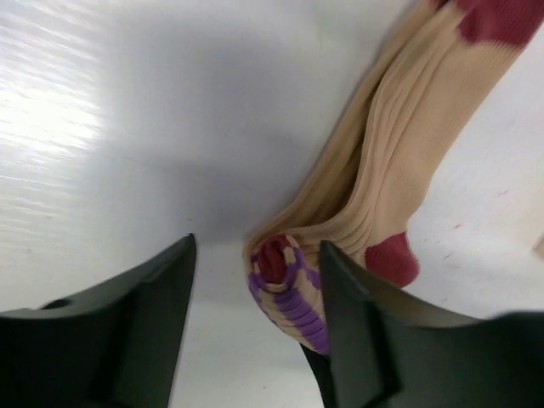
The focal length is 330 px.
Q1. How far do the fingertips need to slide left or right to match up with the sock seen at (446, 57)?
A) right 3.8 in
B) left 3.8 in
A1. A

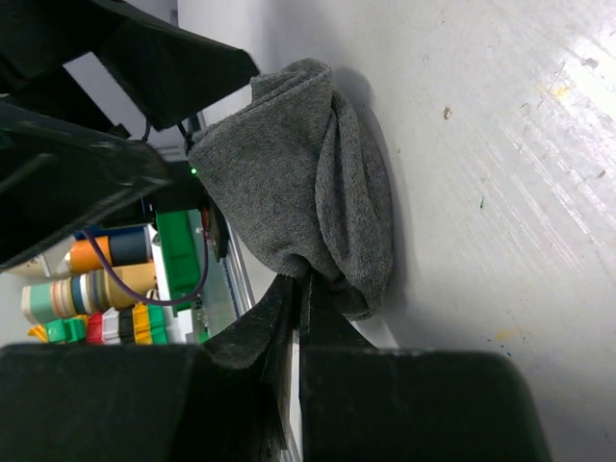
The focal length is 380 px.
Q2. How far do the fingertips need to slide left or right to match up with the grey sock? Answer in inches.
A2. Left 0.1 in

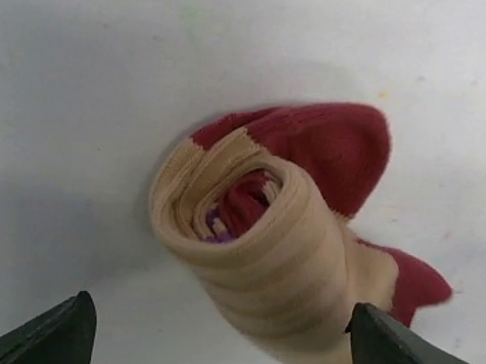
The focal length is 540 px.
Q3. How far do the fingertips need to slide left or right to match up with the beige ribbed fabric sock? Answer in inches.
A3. Right 0.8 in

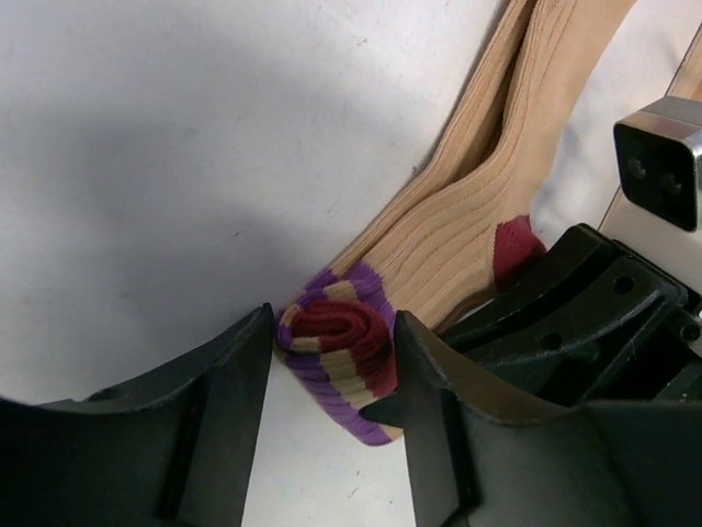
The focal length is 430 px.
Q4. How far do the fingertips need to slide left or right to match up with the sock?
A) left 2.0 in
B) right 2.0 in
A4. B

